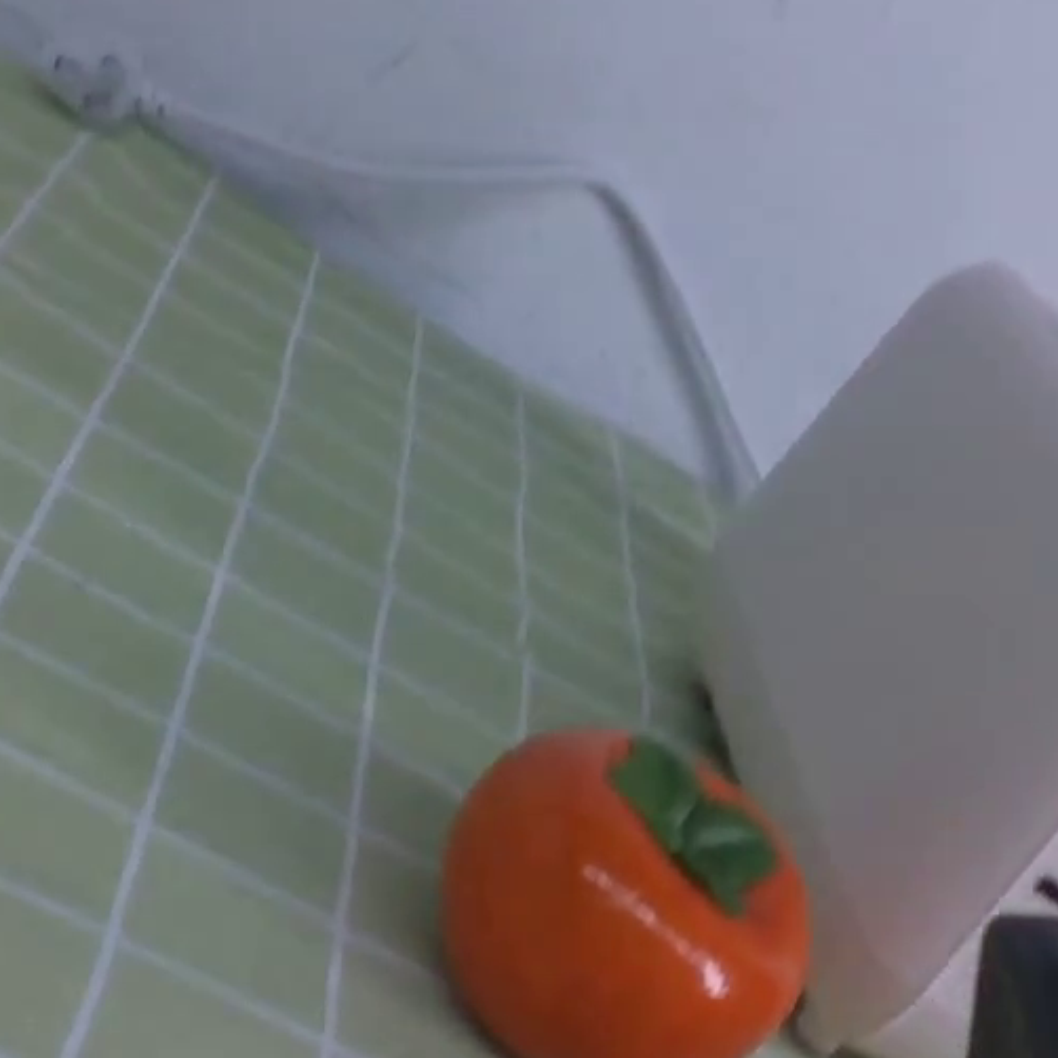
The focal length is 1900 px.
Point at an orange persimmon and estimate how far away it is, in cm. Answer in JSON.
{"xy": [624, 894], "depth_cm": 38.8}
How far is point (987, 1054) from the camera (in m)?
0.110
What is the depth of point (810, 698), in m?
0.535
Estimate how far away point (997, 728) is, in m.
0.463
